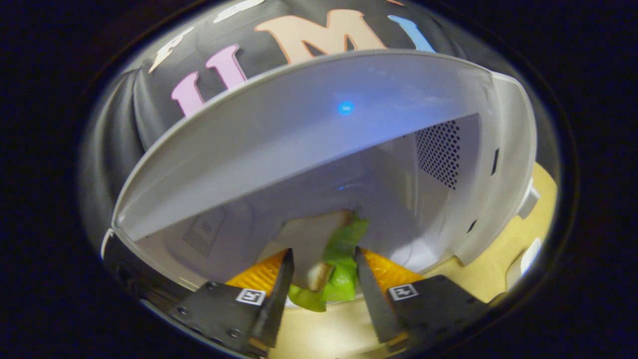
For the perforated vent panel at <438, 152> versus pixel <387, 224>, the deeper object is pixel <387, 224>.
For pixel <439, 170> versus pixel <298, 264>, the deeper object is pixel <298, 264>.
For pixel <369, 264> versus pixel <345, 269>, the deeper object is pixel <345, 269>.
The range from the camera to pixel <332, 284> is 11.5 cm.
